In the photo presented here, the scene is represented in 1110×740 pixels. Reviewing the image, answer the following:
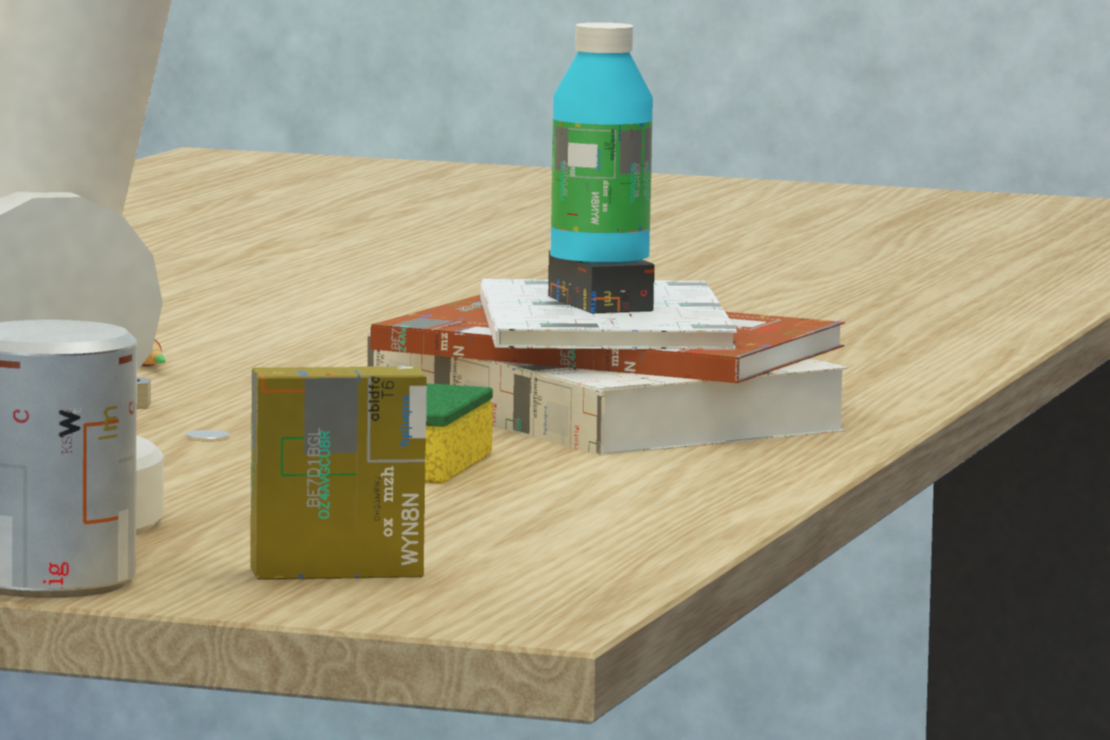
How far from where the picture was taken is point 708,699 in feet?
15.966

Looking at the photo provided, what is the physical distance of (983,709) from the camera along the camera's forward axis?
3447mm

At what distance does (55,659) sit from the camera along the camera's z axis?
208.0 centimetres

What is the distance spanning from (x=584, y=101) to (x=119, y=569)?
1.754 feet

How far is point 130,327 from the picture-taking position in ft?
7.261

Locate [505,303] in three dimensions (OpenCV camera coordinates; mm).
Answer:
(-26, -35, 2582)

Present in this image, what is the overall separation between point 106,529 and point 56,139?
20.4 centimetres

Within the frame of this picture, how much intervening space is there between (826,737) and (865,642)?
0.106 metres

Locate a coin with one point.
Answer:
[207, 435]

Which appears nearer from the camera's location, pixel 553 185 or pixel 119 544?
pixel 119 544

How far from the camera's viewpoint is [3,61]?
221.3 centimetres

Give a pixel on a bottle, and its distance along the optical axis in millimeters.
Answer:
(602, 151), 2550 millimeters

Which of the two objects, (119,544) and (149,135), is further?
(149,135)

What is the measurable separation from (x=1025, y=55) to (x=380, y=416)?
2.591m

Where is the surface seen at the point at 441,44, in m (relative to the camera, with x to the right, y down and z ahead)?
(-0.112, -0.322, 4.872)

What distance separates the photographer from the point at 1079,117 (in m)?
4.645

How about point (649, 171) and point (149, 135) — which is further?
point (149, 135)

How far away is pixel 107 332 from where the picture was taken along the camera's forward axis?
6.923 ft

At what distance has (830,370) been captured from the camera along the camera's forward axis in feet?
8.318
